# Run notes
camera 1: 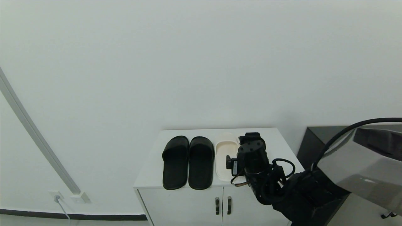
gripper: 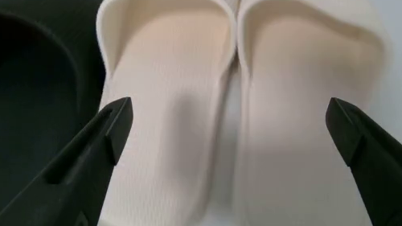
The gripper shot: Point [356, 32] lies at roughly 16 centimetres from the camera.
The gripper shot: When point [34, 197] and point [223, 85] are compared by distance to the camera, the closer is point [34, 197].
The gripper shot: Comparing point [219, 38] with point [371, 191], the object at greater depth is point [219, 38].
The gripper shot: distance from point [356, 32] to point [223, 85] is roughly 9 centimetres
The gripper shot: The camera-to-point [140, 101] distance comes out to 18 centimetres.
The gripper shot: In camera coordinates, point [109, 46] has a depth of 17 centimetres.
